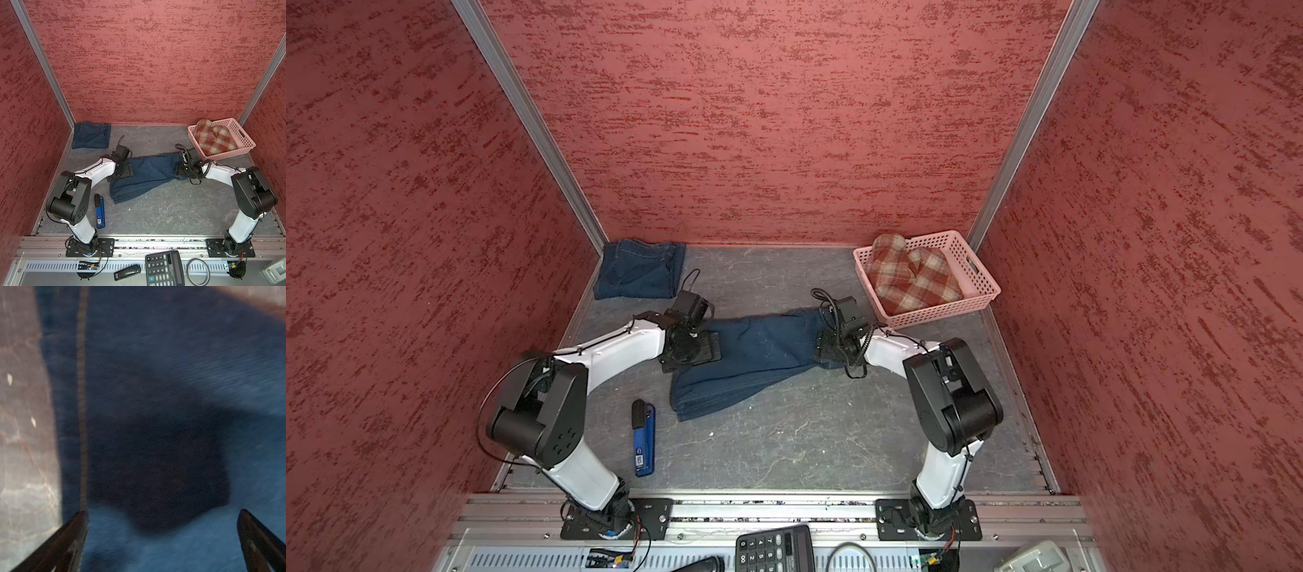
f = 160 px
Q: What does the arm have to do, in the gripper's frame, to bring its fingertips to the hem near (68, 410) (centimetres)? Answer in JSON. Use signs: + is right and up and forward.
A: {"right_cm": -6.3, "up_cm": 4.8, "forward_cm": 4.4}
